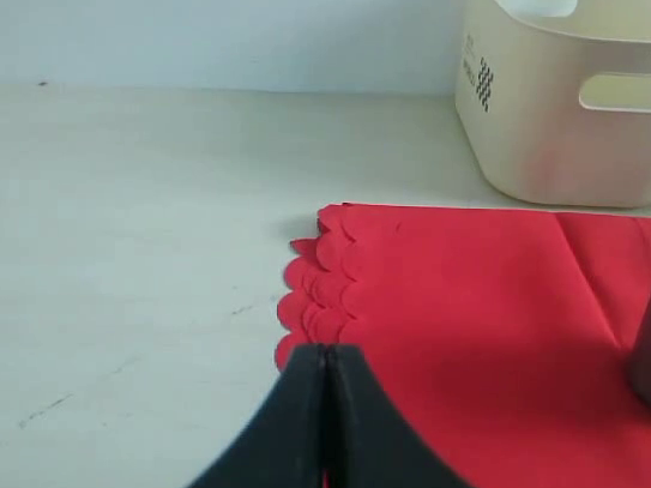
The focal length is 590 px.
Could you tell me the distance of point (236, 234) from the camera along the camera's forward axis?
439 millimetres

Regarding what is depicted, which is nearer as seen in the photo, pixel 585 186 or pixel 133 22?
pixel 585 186

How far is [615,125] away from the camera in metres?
0.428

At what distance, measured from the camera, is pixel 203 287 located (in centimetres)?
39.0

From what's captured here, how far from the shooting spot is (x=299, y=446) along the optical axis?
80mm

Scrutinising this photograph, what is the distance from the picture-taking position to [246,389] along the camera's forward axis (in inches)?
12.81

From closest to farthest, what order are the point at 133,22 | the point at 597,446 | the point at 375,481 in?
1. the point at 375,481
2. the point at 597,446
3. the point at 133,22

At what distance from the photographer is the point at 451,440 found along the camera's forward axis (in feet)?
0.977

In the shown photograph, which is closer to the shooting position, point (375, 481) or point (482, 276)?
point (375, 481)

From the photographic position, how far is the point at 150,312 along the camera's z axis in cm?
37.1

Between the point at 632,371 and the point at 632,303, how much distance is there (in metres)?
0.069

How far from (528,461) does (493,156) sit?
0.899ft

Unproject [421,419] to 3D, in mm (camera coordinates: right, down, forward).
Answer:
(49, 90, 307)

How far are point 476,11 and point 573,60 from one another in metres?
0.142

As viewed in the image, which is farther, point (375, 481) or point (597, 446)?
point (597, 446)

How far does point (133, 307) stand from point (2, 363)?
0.076 m

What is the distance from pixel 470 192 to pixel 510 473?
10.37 inches

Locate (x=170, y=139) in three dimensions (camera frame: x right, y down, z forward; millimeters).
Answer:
(-146, -99, 556)

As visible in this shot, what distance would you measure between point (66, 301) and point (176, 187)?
145mm

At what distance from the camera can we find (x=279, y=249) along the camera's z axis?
16.71 inches

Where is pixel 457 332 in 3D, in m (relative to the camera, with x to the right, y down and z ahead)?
(0.079, 0.053, 0.357)

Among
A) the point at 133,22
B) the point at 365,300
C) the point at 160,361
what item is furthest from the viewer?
the point at 133,22

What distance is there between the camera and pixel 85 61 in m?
0.635
